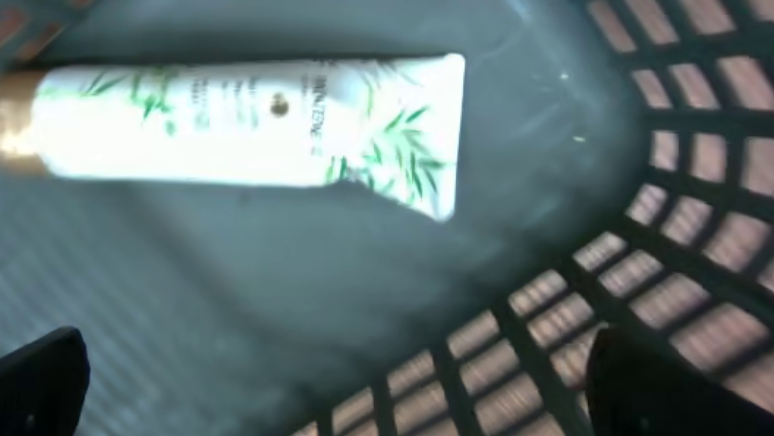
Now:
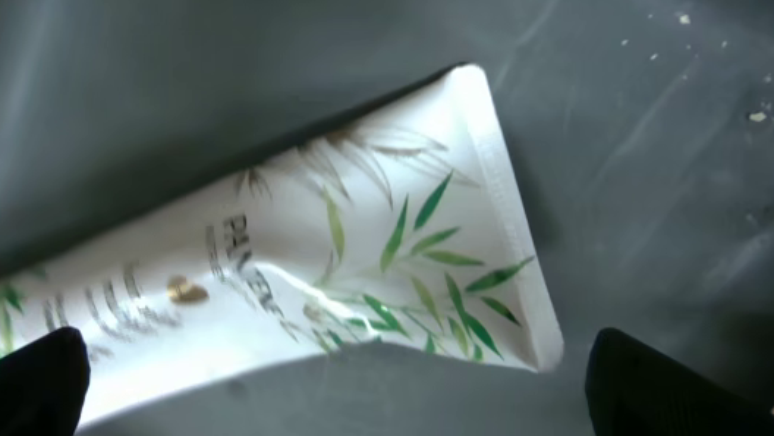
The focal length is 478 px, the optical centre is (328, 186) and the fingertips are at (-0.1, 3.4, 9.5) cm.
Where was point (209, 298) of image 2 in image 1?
[288, 114]
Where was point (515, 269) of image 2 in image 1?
[443, 164]
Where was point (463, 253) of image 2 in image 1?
[423, 145]
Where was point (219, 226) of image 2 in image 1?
[310, 76]
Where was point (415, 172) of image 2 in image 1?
[415, 95]
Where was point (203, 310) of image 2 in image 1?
[280, 120]
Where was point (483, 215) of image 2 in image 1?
[437, 133]
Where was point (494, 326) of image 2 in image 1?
[425, 186]
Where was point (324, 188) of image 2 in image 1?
[370, 81]
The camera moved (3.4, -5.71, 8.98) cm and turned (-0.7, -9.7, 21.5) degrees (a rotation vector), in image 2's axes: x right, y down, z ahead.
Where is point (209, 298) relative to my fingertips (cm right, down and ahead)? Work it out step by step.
In image 1: (288, 114)
Lens distortion: small
Corrected for the turn = (288, 114) rotated by (0.7, 9.7, -21.5) degrees = (343, 113)
Disparity in y = 113 - 298 = -185 px
Pixels from centre = 113 - 186 = -73 px
Depth = (focal length * move down - pixels from centre * move ahead) / disparity = (478 * (-5.71) - (-73) * 8.98) / (-185) = (-2729.38 - (-655.54)) / (-185) = -2073.84 / (-185) = 11.2 cm
Right of the camera = (x - centre x) * depth / focal length = (209 - 328) * 11.2 / 478 = -2.8 cm
Down from the camera = (y - centre y) * depth / focal length = (298 - 186) * 11.2 / 478 = 2.6 cm
From the fingertips = (right, down, depth) - fingertips = (-2.8, 2.6, 11.2) - (-0.1, 3.4, 9.5) = (-2.7, -0.8, 1.7) cm
If I closed now, would that point be between the fingertips? no
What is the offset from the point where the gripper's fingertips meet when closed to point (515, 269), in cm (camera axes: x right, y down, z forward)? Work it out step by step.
In image 1: (443, 164)
Lens distortion: small
Corrected for the turn = (443, 164) rotated by (0.7, 9.7, -21.5) degrees = (513, 98)
Disparity in y = 98 - 269 = -171 px
Pixels from centre = 98 - 186 = -88 px
Depth = (focal length * move down - pixels from centre * move ahead) / disparity = (478 * (-5.71) - (-88) * 8.98) / (-171) = (-2729.38 - (-790.24)) / (-171) = -1939.14 / (-171) = 11.3 cm
Right of the camera = (x - centre x) * depth / focal length = (515 - 328) * 11.3 / 478 = 4.4 cm
Down from the camera = (y - centre y) * depth / focal length = (269 - 186) * 11.3 / 478 = 2.0 cm
From the fingertips = (right, down, depth) - fingertips = (4.4, 2.0, 11.3) - (-0.1, 3.4, 9.5) = (4.5, -1.4, 1.8) cm
If I closed now, would that point be between the fingertips? no
